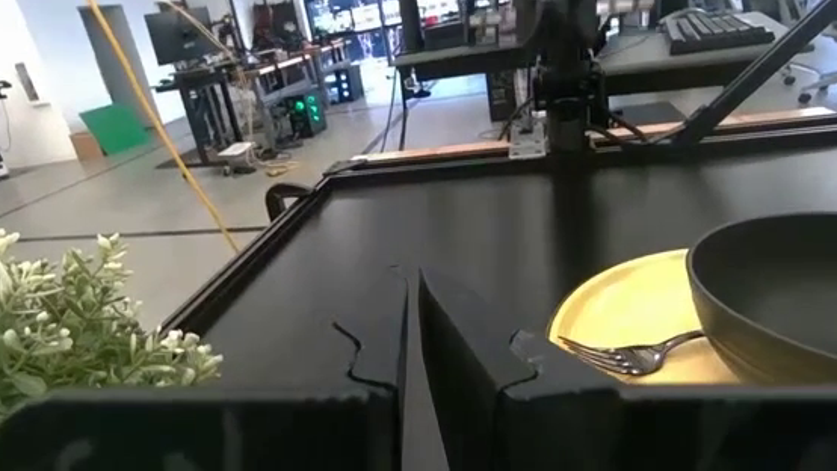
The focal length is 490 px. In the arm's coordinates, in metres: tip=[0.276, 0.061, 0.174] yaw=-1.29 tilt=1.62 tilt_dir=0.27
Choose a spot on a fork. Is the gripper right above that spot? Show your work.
Fork: pixel (635, 360)
Going straight down, the gripper lands: below the image
Offset right in the image ≈ 0.128 m
Offset up in the image ≈ 0.165 m
Image right, in the arm's axes = (cos(yaw), sin(yaw)) = (cos(-1.29), sin(-1.29)) = (0.277, -0.961)
Image up, in the arm's axes = (-sin(yaw), cos(yaw)) = (0.961, 0.277)
Move = offset right × image right + offset up × image up = 0.128 × (0.277, -0.961) + 0.165 × (0.961, 0.277) = (0.194, -0.077) m
Target = tip + move = (0.276, 0.061) + (0.194, -0.077) = (0.470, -0.016) m
Length of the move = √(0.194² + (-0.077)²) = 0.209 m
Lined up (within 0.02 m)? 0.209 ≥ 0.02, so no
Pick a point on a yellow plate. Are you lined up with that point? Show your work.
Yellow plate: pixel (629, 307)
Going straight down, the gripper lands: below the image
Offset right in the image ≈ 0.148 m
Offset up in the image ≈ 0.213 m
Image right, in the arm's axes = (cos(yaw), sin(yaw)) = (cos(-1.29), sin(-1.29)) = (0.277, -0.961)
Image up, in the arm's axes = (-sin(yaw), cos(yaw)) = (0.961, 0.277)
Move = offset right × image right + offset up × image up = 0.148 × (0.277, -0.961) + 0.213 × (0.961, 0.277) = (0.246, -0.083) m
Target = tip + move = (0.276, 0.061) + (0.246, -0.083) = (0.522, -0.022) m
Length of the move = √(0.246² + (-0.083)²) = 0.260 m
Lined up (within 0.02 m)? 0.260 ≥ 0.02, so no
